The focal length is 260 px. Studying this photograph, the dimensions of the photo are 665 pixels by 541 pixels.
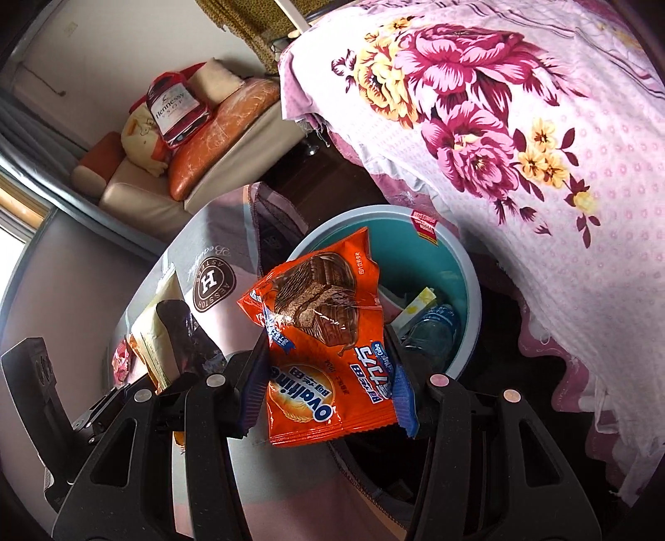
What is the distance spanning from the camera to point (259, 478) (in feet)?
0.551

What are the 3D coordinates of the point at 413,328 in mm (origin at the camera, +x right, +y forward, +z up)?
(114, 325, -82)

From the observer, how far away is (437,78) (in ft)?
0.562

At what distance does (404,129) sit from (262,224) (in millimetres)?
338

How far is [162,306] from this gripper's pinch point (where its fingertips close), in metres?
0.126

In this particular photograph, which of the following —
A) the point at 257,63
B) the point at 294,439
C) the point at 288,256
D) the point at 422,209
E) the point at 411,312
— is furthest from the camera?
the point at 257,63

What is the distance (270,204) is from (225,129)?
623 millimetres

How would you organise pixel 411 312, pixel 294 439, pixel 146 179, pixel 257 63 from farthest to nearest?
pixel 257 63, pixel 146 179, pixel 411 312, pixel 294 439

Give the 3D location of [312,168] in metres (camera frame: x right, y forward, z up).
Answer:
(-0.075, 1.124, 0.463)

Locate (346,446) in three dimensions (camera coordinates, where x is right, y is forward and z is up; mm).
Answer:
(21, 249, -211)

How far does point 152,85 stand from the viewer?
857 mm

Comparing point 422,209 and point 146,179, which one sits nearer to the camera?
point 422,209

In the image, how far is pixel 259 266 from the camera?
382mm

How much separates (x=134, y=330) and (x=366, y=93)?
36.1cm

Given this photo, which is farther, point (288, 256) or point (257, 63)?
point (257, 63)

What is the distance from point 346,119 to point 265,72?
4.203 ft

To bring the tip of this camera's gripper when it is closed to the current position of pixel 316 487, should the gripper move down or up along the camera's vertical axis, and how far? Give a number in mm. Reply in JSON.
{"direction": "down", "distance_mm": 161}

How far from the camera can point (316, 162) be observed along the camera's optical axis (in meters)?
1.132

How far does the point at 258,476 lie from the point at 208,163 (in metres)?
1.016

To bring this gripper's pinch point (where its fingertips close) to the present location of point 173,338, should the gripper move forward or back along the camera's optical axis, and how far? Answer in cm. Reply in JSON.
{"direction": "forward", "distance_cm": 2.8}

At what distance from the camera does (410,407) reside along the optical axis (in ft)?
0.216

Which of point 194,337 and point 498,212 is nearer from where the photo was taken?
point 194,337

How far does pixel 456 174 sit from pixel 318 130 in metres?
0.398

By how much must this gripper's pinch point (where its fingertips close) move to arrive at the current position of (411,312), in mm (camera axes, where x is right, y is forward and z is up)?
(125, 242, -31)

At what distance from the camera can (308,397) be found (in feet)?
0.316

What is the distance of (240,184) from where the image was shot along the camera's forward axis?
1006 millimetres

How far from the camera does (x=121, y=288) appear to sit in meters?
0.820
